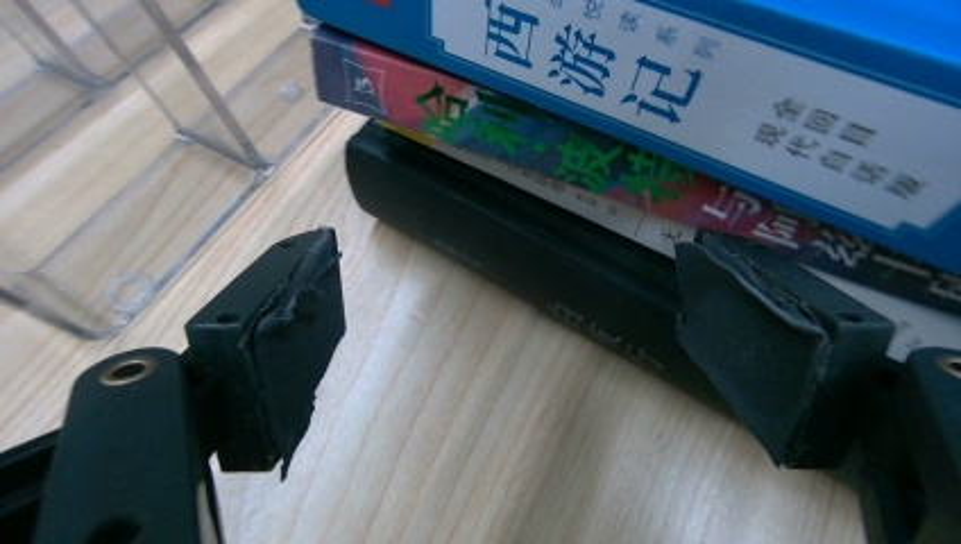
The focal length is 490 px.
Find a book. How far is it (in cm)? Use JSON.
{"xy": [379, 85], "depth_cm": 11.3}
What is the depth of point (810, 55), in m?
0.071
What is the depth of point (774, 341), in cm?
7.6
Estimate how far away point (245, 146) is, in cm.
17.6
